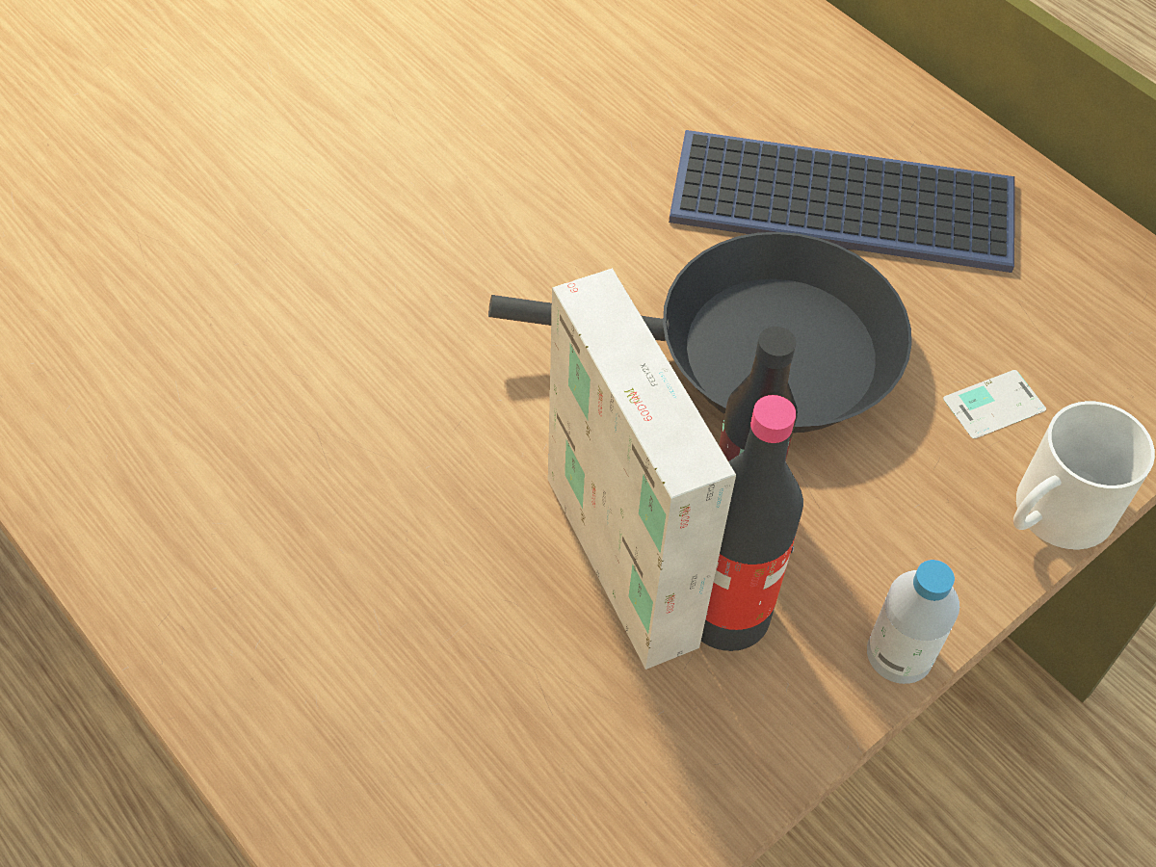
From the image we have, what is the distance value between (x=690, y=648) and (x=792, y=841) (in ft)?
2.956

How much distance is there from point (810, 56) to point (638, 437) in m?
0.813

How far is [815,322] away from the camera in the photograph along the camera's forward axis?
4.890ft

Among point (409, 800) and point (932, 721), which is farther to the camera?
point (932, 721)

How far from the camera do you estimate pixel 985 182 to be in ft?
5.217

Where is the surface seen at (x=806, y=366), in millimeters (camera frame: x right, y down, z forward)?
(224, -66, 1458)

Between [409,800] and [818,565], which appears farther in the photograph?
[818,565]

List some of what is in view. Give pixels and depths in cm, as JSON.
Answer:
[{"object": "mug", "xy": [1095, 458], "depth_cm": 137.5}, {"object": "pan", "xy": [791, 294], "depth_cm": 151.0}]

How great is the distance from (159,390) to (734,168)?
63.9 centimetres

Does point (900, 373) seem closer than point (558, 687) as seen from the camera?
No

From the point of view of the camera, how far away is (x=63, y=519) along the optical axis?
1340mm

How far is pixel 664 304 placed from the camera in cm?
144.4

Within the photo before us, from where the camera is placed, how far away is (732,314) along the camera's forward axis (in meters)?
1.493

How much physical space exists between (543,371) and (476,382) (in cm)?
6.7

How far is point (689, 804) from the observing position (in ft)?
3.952

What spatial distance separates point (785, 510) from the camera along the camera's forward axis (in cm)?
112.5

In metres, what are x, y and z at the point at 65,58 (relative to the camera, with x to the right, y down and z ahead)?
(-0.579, -0.424, 1.683)

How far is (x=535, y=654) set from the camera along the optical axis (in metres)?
1.277
